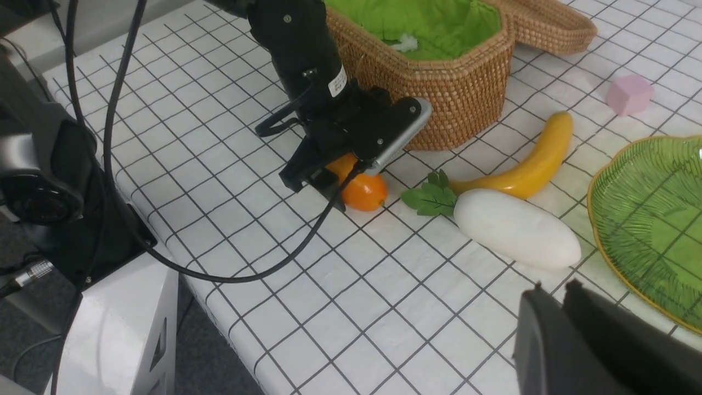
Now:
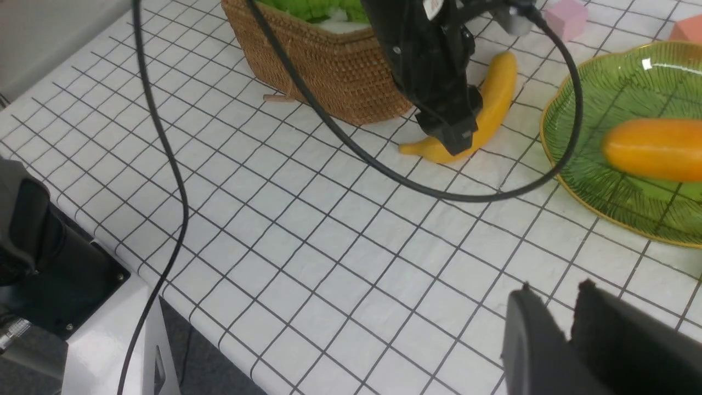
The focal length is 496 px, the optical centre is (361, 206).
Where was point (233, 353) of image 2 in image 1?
[242, 341]
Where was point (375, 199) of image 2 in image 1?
[410, 224]
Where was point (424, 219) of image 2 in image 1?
[455, 254]
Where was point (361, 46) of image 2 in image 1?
[430, 76]
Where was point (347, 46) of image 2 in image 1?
[418, 73]
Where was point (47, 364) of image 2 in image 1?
[40, 312]
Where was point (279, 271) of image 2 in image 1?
[303, 272]
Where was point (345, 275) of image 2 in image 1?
[367, 290]
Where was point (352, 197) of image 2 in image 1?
[388, 217]
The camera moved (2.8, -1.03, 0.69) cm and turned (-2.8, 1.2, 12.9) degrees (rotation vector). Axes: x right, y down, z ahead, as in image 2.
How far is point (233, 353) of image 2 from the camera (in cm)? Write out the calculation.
Match in image 1: (242, 341)
Lens distortion: small
Without the rotation = (242, 341) rotated by (2.8, -1.2, -12.9) degrees = (263, 340)
Disparity in x = 263 − 233 = 30 px
Pixels from centre = 263 − 361 = -98 px
Depth = (focal length × move right − pixels from centre × move ahead) ÷ disparity = (496 × 2.8 − (-98) × 0.69) ÷ 30 = (1388.8 − (-67.62)) ÷ 30 = 1456.42 ÷ 30 = 48.5 cm
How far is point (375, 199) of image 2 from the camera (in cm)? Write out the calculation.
Match in image 1: (410, 224)
Lens distortion: small
Without the rotation = (410, 224) rotated by (2.8, -1.2, -12.9) degrees = (400, 190)
Disparity in x = 400 − 375 = 25 px
Pixels from centre = 400 − 361 = 39 px
Depth = (focal length × move right − pixels from centre × move ahead) ÷ disparity = (496 × 2.8 − 39 × 0.69) ÷ 25 = (1388.8 − 26.91) ÷ 25 = 1361.89 ÷ 25 = 54.5 cm
